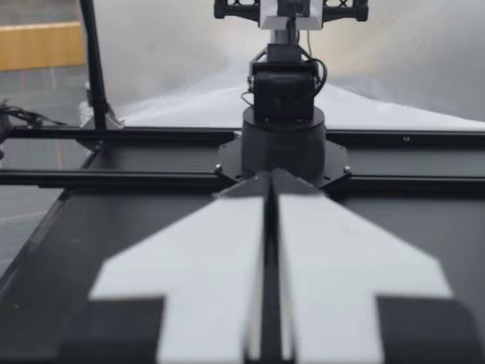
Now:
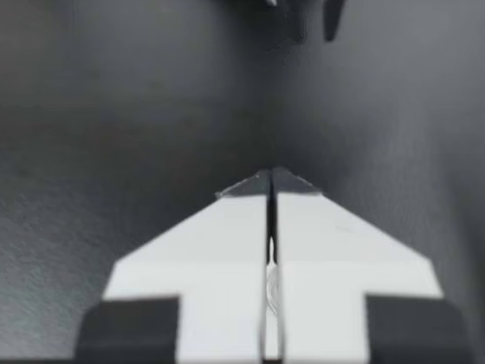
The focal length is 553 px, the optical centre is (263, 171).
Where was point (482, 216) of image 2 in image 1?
out of view
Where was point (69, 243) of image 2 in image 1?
out of view
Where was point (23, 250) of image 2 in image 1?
out of view
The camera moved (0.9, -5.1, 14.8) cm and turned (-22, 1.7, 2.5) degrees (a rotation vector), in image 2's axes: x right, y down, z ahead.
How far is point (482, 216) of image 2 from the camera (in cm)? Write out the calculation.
In image 1: out of view, so can't triangulate
Estimated depth ≈ 35.4 cm
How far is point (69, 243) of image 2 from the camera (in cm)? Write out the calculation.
In image 1: out of view, so can't triangulate
Estimated depth ≈ 35.1 cm
